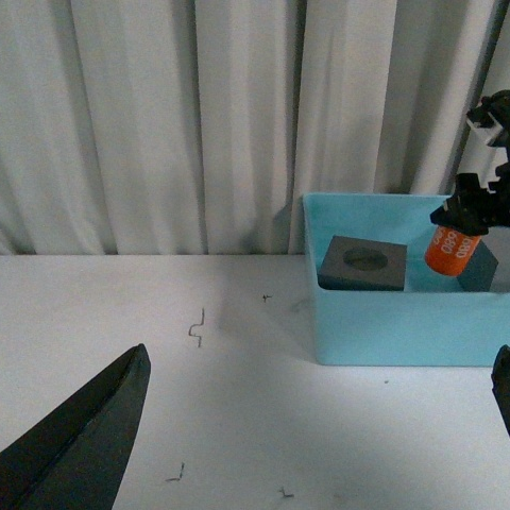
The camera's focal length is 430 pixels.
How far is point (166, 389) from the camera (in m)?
0.42
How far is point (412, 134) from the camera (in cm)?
55.7
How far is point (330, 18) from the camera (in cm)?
45.0
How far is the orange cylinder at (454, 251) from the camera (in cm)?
41.0
